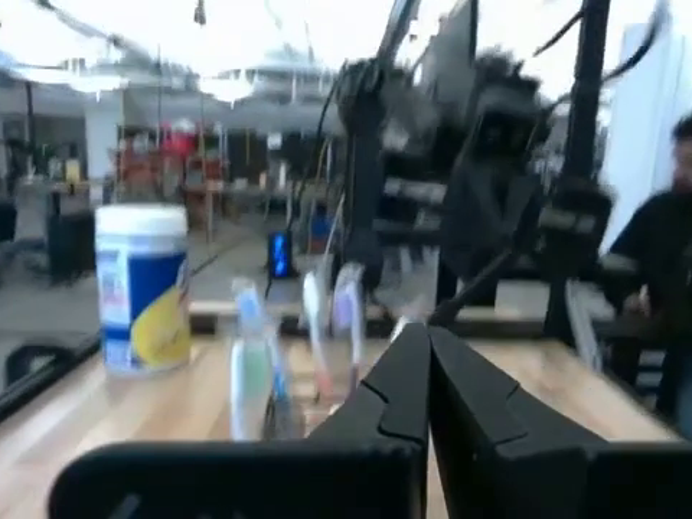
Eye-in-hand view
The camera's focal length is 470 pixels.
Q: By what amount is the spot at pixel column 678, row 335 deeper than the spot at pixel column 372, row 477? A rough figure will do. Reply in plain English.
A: It's 81 centimeters deeper.
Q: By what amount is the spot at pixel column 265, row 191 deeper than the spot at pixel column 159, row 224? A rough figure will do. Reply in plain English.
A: It's 447 centimeters deeper.
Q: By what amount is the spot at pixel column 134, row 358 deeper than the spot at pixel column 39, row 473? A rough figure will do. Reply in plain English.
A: It's 20 centimeters deeper.
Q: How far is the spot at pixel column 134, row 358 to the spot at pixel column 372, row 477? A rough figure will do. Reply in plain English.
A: ~70 centimeters
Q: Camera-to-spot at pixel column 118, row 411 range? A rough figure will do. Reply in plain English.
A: I'd say 57 centimeters.
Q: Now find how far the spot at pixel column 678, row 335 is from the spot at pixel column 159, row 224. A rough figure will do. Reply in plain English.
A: Roughly 93 centimeters.
